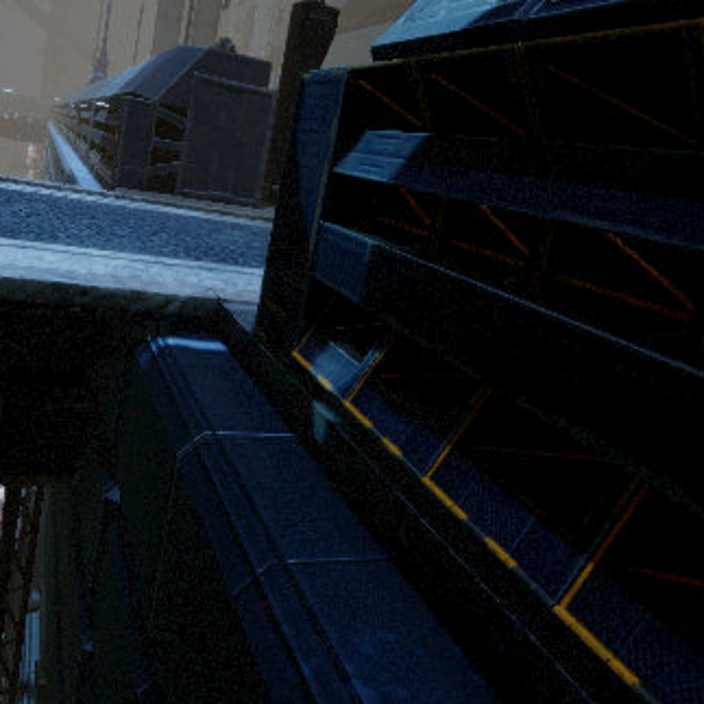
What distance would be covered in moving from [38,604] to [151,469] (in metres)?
9.05

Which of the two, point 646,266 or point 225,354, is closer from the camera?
point 646,266

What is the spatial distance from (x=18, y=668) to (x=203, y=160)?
6922mm

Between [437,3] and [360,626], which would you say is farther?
[437,3]

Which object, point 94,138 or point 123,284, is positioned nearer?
point 123,284

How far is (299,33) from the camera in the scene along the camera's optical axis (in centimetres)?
962

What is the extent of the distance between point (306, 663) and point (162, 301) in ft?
7.78

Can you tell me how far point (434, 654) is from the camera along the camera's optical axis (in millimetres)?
1621

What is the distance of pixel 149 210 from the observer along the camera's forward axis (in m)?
6.96

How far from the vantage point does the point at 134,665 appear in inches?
110

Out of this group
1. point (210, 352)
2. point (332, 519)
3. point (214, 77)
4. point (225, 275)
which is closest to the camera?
point (332, 519)

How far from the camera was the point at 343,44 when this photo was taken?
98.1 feet

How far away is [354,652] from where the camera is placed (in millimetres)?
1562

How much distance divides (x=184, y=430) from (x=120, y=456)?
114 centimetres

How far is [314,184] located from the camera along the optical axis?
261 cm

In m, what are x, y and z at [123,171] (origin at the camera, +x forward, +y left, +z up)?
(8.67, 3.02, 2.39)

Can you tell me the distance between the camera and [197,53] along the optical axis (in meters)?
8.63

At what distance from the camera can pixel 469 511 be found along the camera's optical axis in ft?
5.50

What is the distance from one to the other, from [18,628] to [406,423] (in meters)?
8.69

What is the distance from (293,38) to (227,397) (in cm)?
854

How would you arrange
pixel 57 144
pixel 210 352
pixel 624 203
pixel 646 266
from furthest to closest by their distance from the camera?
pixel 57 144 > pixel 210 352 > pixel 646 266 > pixel 624 203

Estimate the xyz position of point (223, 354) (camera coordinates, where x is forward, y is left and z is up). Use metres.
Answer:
(3.36, 0.64, 0.01)

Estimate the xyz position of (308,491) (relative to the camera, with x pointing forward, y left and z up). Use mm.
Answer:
(2209, 147, -414)
